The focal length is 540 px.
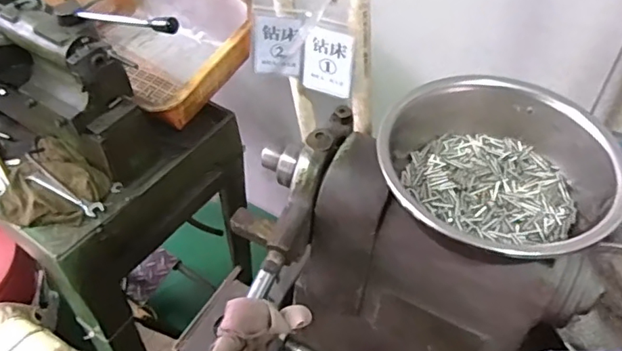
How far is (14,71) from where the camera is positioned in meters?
0.812

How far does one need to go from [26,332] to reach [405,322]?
0.485 m

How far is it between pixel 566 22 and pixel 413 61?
33.5 centimetres

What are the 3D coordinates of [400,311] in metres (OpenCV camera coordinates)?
(0.086, 0.131, 0.536)

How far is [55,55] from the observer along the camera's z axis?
0.711 m

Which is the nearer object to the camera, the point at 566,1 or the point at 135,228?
the point at 566,1

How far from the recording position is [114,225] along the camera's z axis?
2.599 feet

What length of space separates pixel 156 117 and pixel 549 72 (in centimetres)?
63.0

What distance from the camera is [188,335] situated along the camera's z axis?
65.9 cm

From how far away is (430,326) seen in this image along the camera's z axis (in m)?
0.526

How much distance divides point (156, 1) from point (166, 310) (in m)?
0.775

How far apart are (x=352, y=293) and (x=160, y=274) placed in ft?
3.120

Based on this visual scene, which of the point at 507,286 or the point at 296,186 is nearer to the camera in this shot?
the point at 507,286

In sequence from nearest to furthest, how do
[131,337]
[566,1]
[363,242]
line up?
1. [363,242]
2. [566,1]
3. [131,337]

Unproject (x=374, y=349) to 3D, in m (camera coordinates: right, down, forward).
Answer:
(0.068, 0.188, 0.598)

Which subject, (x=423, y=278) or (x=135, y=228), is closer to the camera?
(x=423, y=278)

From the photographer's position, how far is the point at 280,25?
25.51 inches

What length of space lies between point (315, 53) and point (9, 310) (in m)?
0.529

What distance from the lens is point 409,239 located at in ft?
1.559

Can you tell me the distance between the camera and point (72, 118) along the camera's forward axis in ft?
2.449

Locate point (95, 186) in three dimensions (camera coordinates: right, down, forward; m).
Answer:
(-0.320, 0.015, 0.793)

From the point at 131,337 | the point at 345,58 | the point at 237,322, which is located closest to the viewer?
the point at 237,322

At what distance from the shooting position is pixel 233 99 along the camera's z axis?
1.290 meters
